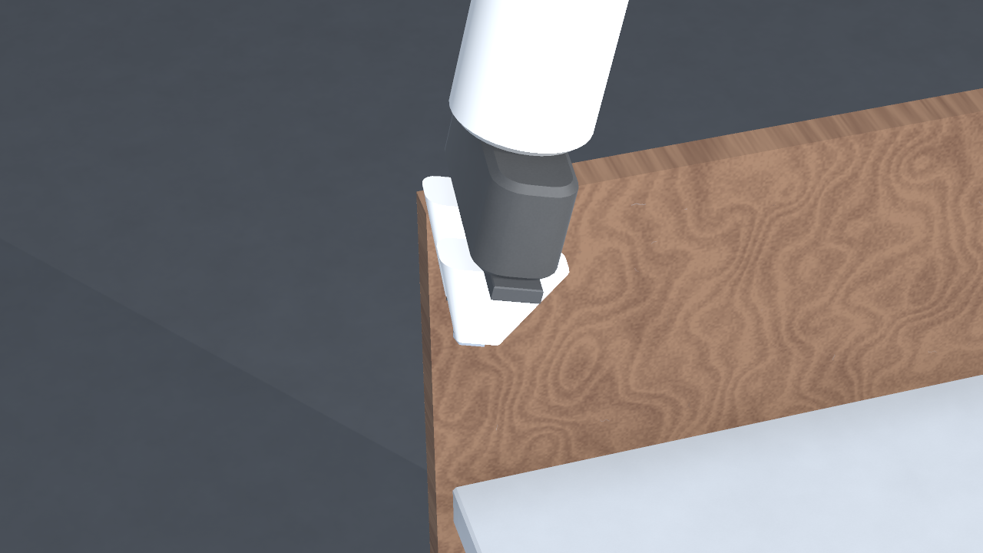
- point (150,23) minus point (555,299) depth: 1.9 m
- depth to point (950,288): 1.2 m
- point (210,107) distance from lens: 2.9 m
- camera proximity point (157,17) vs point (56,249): point (56,249)
